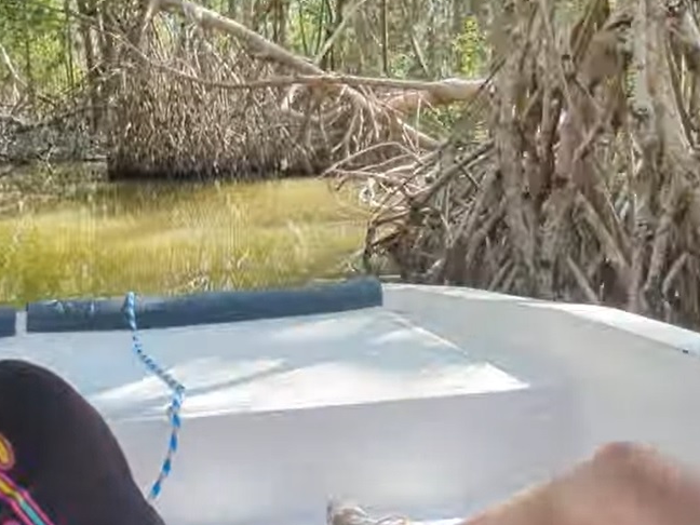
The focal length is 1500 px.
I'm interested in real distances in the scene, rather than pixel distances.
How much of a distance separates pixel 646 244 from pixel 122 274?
3278 mm

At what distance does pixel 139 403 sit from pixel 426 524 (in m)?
0.42

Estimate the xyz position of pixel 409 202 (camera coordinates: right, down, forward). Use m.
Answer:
(0.22, -0.22, 5.53)

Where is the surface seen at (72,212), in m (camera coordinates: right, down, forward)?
(-1.66, -0.30, 8.92)

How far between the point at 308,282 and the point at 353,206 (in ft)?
6.67

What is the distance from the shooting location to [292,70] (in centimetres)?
862

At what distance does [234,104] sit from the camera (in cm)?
985

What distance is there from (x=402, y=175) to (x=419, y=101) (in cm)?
121

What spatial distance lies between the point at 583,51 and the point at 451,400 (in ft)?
6.76

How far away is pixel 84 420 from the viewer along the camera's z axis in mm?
737

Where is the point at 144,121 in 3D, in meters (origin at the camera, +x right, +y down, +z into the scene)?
(-1.41, -0.96, 10.18)

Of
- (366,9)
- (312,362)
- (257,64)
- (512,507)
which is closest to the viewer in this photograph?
(512,507)

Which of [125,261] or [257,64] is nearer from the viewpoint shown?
[125,261]

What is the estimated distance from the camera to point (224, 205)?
9048mm

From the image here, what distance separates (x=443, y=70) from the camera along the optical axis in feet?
39.8

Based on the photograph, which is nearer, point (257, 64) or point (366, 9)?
point (257, 64)

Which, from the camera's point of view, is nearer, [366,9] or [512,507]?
[512,507]

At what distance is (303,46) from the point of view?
1191 centimetres

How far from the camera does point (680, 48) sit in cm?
361

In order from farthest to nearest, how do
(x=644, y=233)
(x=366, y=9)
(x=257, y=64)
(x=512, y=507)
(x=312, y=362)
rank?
(x=366, y=9) > (x=257, y=64) > (x=644, y=233) > (x=312, y=362) > (x=512, y=507)

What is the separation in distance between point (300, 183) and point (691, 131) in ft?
19.6

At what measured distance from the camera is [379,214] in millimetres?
6017

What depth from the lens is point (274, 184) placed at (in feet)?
32.2
